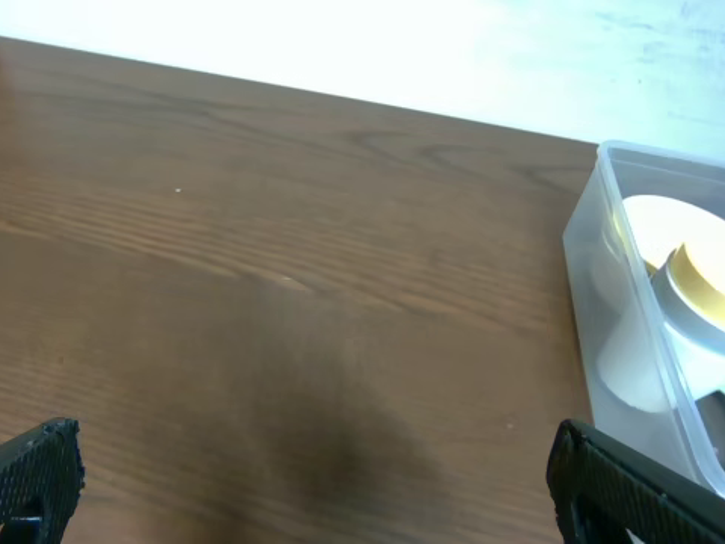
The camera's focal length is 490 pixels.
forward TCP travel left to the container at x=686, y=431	9.7 centimeters.
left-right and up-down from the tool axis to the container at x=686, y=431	Right by 17.3 centimeters, down by 9.0 centimeters.
